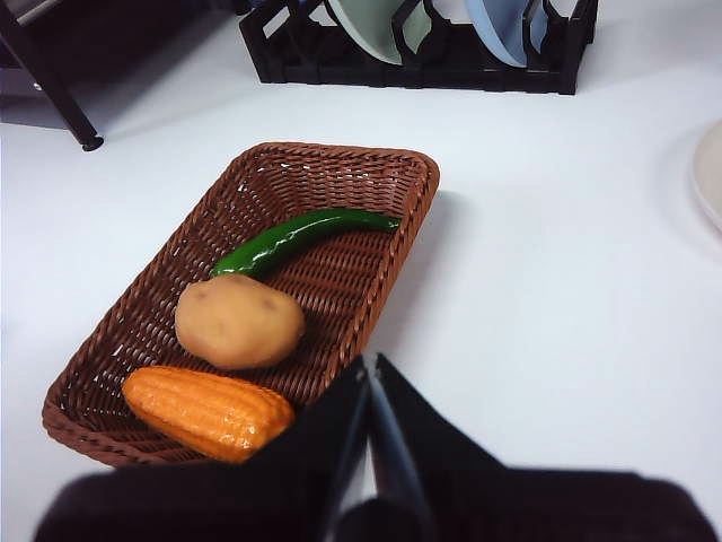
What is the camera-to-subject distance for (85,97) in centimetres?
76.6

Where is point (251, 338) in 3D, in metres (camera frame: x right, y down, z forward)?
(-0.075, 0.044, 0.322)

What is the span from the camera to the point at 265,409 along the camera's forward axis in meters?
0.294

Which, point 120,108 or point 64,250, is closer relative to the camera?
point 64,250

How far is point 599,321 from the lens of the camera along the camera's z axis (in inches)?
13.85

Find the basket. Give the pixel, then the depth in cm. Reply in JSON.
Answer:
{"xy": [306, 182], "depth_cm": 45.9}

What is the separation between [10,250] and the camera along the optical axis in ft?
1.811

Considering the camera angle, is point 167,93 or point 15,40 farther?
point 167,93

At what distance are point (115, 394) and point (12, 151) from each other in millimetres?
535

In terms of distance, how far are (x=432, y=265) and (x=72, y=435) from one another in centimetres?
27.2

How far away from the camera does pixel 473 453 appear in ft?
0.272

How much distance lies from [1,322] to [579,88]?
614 mm

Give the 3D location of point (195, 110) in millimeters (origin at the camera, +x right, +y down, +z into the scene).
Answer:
(-229, -210, 672)

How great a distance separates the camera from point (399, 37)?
0.571 metres

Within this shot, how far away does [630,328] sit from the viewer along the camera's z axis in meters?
0.344

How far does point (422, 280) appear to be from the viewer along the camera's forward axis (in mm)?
407

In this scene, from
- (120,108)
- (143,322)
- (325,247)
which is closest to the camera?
(143,322)

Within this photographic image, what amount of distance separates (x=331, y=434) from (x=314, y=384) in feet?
0.891
